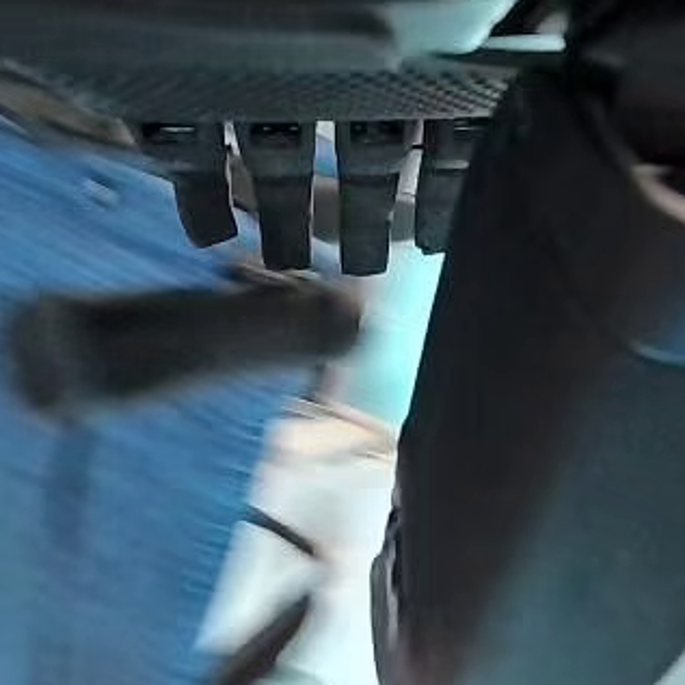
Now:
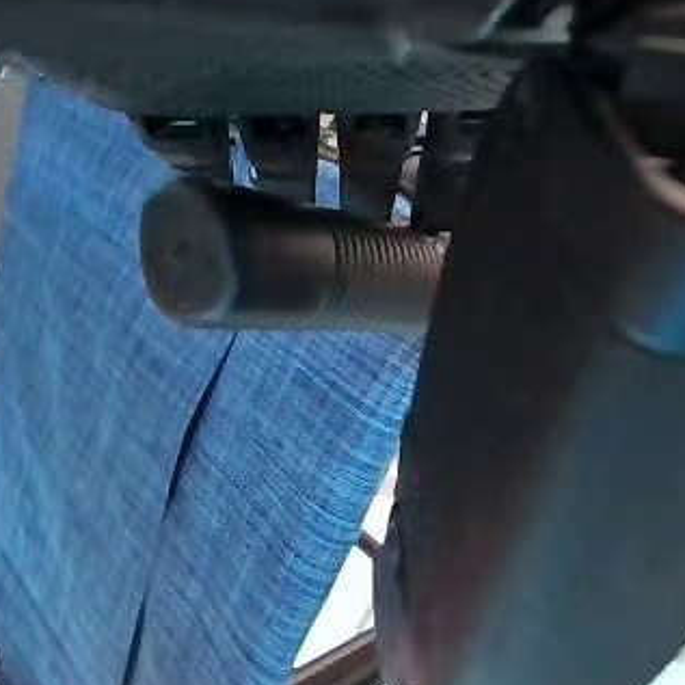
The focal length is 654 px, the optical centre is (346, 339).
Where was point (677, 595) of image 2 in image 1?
on the gripper
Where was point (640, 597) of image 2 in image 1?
on the gripper
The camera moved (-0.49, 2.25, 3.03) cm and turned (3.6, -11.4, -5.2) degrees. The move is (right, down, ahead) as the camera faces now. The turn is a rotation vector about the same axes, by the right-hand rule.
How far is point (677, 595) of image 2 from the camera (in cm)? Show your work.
Same point in image 1: it moves with the camera, so can't triangulate
Depth ≈ 6.6 cm
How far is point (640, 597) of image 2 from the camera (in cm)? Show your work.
Same point in image 1: it moves with the camera, so can't triangulate
Depth ≈ 6.6 cm
